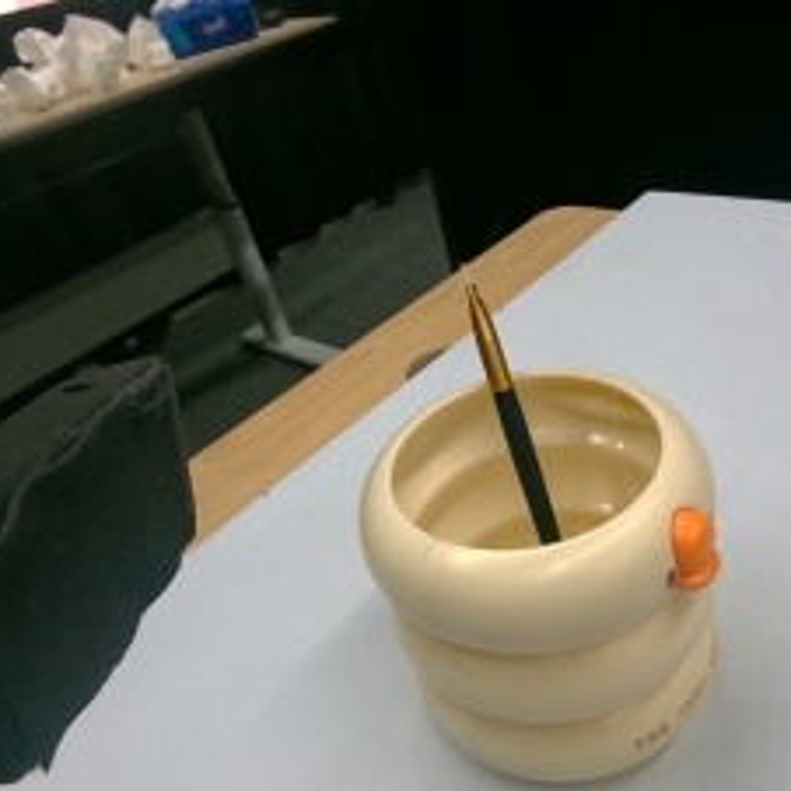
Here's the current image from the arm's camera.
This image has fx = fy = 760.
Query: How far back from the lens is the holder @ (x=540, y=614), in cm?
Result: 19 cm.
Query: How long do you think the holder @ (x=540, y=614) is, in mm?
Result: 127 mm.
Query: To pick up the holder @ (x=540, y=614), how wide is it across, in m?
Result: 0.09 m.
